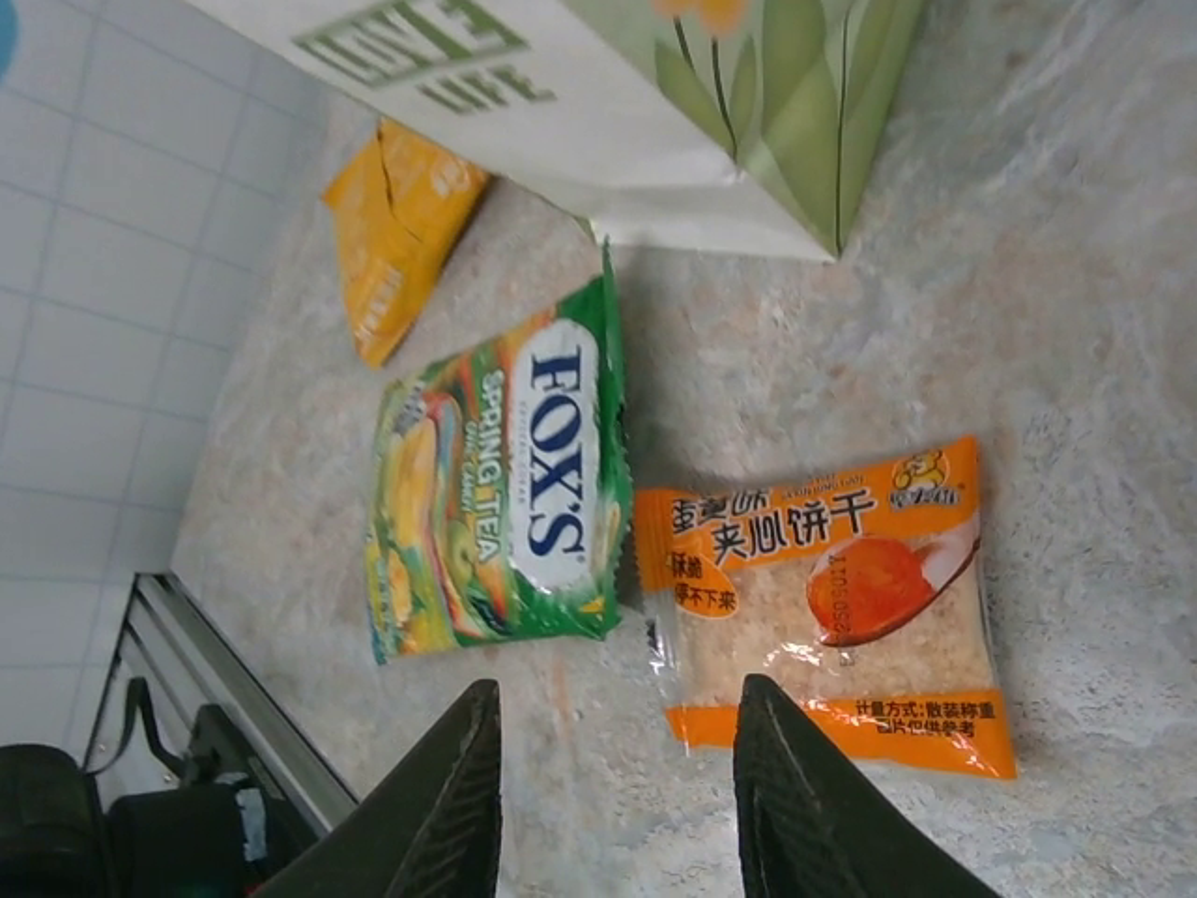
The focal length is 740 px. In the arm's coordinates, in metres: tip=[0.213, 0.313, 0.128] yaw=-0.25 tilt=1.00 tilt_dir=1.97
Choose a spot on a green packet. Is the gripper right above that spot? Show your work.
Green packet: pixel (502, 491)
Spot straight below the gripper: (922, 692)
Gap right in the image ≈ -0.132 m
Gap up in the image ≈ 0.065 m
Image right, in the arm's axes = (cos(yaw), sin(yaw)) = (cos(-0.25), sin(-0.25)) = (0.969, -0.247)
Image up, in the arm's axes = (-sin(yaw), cos(yaw)) = (0.247, 0.969)
Move = gap right * image right + gap up * image up = -0.132 * (0.969, -0.247) + 0.065 * (0.247, 0.969) = (-0.112, 0.096) m
Target = tip + move = (0.213, 0.313) + (-0.112, 0.096) = (0.101, 0.409) m
Length of the move = sqrt((-0.112)^2 + 0.096^2) = 0.148 m
Lined up (within 0.02 m)? 0.148 >= 0.02, so no
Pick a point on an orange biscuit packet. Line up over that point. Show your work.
Orange biscuit packet: pixel (833, 599)
Spot straight below the gripper: (922, 692)
Gap right in the image ≈ -0.018 m
Gap up in the image ≈ 0.022 m
Image right, in the arm's axes = (cos(yaw), sin(yaw)) = (cos(-0.25), sin(-0.25)) = (0.969, -0.247)
Image up, in the arm's axes = (-sin(yaw), cos(yaw)) = (0.247, 0.969)
Move = gap right * image right + gap up * image up = -0.018 * (0.969, -0.247) + 0.022 * (0.247, 0.969) = (-0.012, 0.026) m
Target = tip + move = (0.213, 0.313) + (-0.012, 0.026) = (0.201, 0.339) m
Length of the move = sqrt((-0.012)^2 + 0.026^2) = 0.029 m
Lined up to begin with (within 0.02 m)? 0.029 >= 0.02, so no
